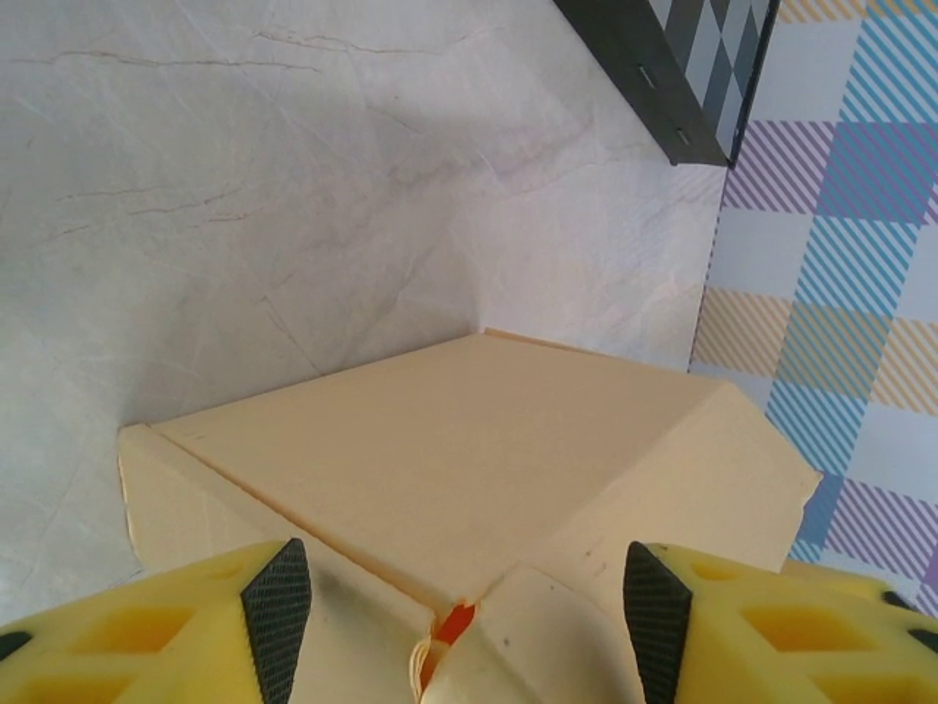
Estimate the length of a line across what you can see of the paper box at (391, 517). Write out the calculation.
Physical size ≈ 18.5 cm
Edge pixels: (129, 517), (800, 517)
Apparent size = 800 − 129 = 671 px
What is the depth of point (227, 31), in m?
0.137
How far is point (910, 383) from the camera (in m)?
0.551
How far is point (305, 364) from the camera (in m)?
0.181
